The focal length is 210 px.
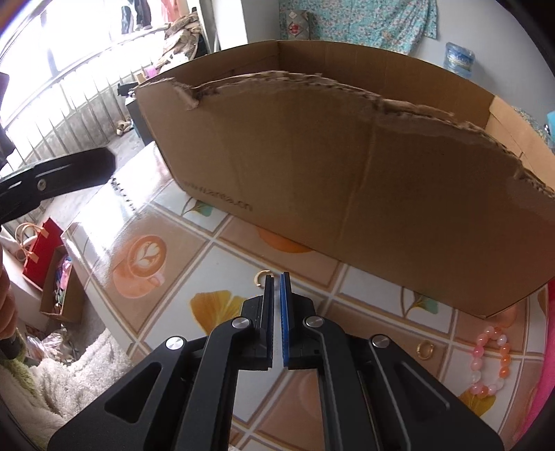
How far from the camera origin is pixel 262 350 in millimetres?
70

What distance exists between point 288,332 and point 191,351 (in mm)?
40

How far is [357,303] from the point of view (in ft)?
0.399

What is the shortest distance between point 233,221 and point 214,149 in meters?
0.069

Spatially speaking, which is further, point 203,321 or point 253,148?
point 203,321

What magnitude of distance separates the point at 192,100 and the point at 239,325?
10.5 centimetres

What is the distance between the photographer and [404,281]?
0.380 ft

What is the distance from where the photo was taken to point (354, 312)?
11.8cm

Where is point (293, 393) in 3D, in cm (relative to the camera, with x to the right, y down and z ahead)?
(1.1, 9.2, 9.3)

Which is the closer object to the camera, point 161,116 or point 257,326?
point 257,326

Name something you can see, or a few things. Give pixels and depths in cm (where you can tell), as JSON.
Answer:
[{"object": "small gold ring", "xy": [258, 276]}, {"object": "pink bead bracelet", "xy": [491, 361]}, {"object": "worktop", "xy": [167, 222], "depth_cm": 17.7}]

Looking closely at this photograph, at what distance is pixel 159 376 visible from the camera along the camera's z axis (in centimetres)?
4.9

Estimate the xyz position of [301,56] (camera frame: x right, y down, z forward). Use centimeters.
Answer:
(3.6, -23.1, 21.5)

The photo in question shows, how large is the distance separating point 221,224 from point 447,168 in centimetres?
15.7

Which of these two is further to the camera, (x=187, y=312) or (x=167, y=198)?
(x=167, y=198)

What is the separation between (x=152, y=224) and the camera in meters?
0.177

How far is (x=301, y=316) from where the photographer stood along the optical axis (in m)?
0.087

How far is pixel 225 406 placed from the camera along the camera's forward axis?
0.145 ft
